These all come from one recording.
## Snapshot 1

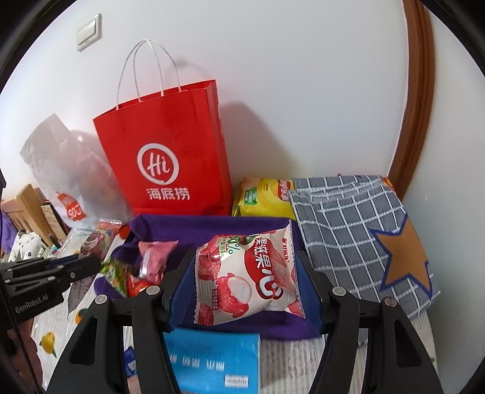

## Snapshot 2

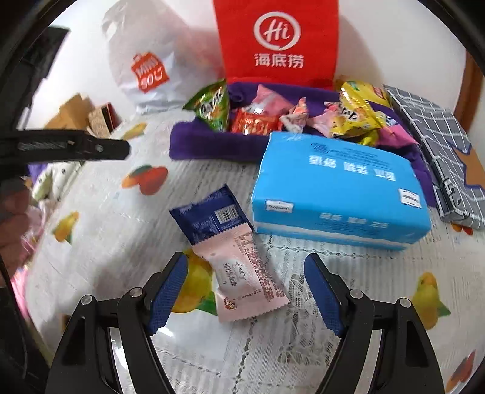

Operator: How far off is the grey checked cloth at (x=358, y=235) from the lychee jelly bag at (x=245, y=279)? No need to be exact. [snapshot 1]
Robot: distance from the lychee jelly bag at (x=245, y=279) to the grey checked cloth at (x=358, y=235) is roughly 0.30 m
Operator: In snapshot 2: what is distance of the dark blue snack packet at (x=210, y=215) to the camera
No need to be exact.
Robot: From where the picture was taken, the dark blue snack packet at (x=210, y=215) is about 0.16 m away.
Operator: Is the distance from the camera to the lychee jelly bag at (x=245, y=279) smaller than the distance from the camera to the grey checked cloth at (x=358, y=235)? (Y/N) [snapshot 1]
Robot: Y
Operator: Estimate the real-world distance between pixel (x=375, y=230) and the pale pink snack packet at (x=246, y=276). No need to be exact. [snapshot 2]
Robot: The vector from pixel (x=375, y=230) to the pale pink snack packet at (x=246, y=276) has a length of 0.11 m.
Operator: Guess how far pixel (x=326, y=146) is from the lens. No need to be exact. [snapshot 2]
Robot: The estimated depth of pixel (x=326, y=146) from the camera is 0.14 m.
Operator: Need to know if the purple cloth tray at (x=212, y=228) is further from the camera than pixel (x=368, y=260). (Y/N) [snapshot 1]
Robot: Y
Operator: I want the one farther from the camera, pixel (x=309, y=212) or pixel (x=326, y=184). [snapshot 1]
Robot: Comparing how far pixel (x=309, y=212) and pixel (x=326, y=184) are from the camera, the farther is pixel (x=326, y=184).
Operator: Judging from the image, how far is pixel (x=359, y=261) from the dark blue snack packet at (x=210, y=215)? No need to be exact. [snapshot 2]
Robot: The 3D distance between pixel (x=359, y=261) and the dark blue snack packet at (x=210, y=215) comes to 0.14 m.
